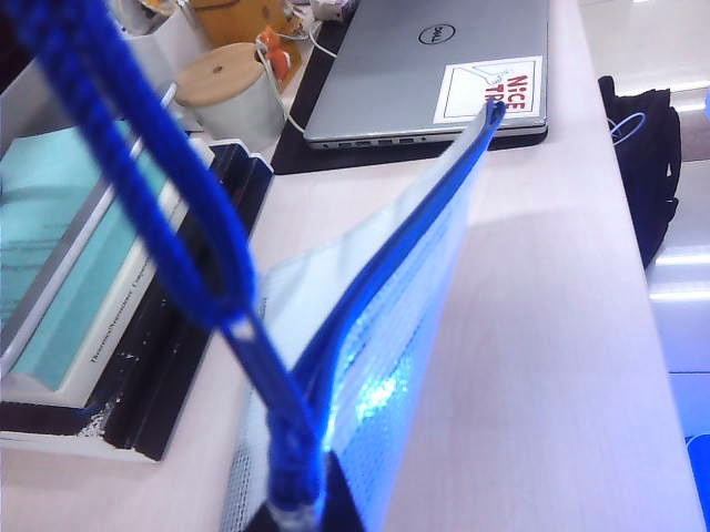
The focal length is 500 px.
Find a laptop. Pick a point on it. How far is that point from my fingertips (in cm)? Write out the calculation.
Where the fingertips would meet: at (315, 469), depth ≈ 9.5 cm
Laptop: at (427, 65), depth ≈ 51.3 cm
Ahead = object depth − fingertip depth = 51.3 − 9.5 = 41.8 cm
Right of the fingertips ≈ 7.3 cm
Down from the fingertips ≈ -24.3 cm
Total distance = √(ahead² + right² + down²) = √(41.8² + 7.3² + (-24.3)²) = 48.9 cm
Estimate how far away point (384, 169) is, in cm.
47.6
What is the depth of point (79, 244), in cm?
35.6
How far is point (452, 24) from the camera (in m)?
0.55
